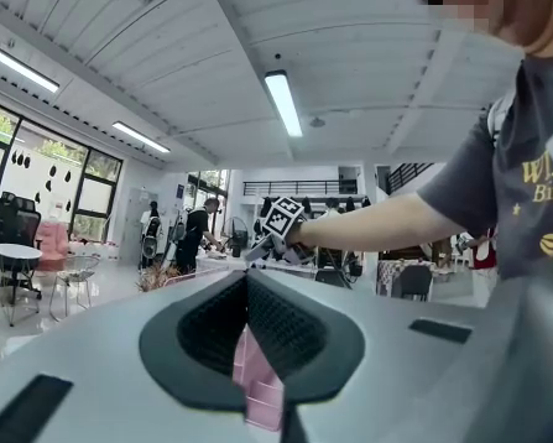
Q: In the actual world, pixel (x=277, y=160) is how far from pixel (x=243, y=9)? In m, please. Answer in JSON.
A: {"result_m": 3.156}
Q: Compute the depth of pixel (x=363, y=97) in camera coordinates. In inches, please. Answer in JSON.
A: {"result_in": 78.0}
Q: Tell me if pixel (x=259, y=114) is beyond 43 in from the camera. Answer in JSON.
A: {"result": true}
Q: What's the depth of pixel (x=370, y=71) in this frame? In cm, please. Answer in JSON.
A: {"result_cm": 153.8}
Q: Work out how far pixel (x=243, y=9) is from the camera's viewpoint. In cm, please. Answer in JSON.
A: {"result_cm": 87.6}
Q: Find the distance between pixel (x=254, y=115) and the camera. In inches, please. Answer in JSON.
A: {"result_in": 97.9}
